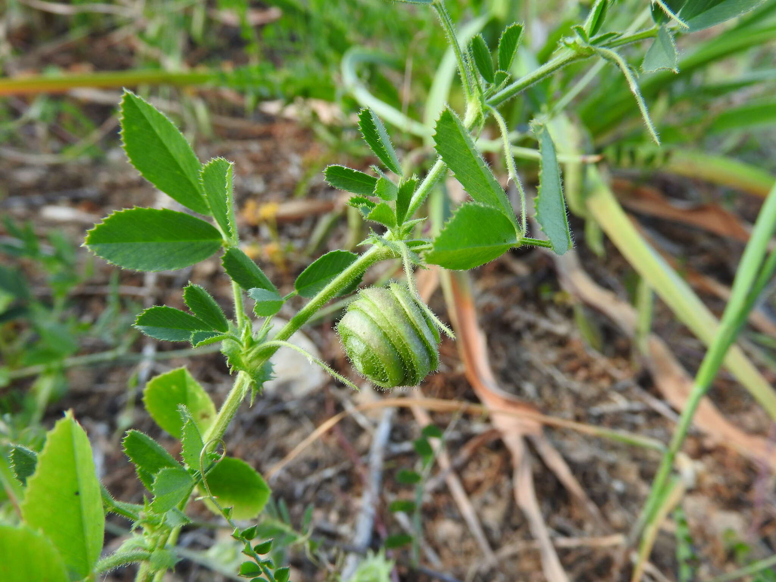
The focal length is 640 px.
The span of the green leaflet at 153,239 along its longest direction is 18mm.
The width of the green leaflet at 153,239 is 8mm.
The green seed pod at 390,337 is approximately 13mm in width.
